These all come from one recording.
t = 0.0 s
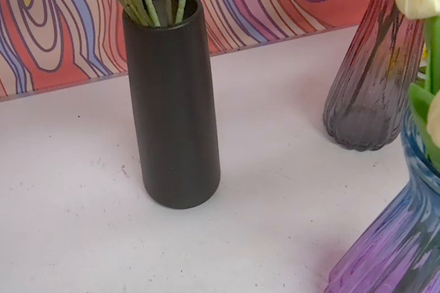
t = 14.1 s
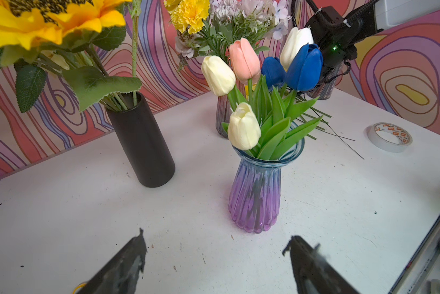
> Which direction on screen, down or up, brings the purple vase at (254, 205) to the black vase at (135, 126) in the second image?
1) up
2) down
1
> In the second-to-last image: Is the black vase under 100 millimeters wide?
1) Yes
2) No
1
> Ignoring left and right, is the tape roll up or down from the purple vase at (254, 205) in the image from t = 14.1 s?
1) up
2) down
1
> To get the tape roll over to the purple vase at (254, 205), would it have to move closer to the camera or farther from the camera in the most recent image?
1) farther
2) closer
2
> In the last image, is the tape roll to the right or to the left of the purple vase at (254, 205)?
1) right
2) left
1
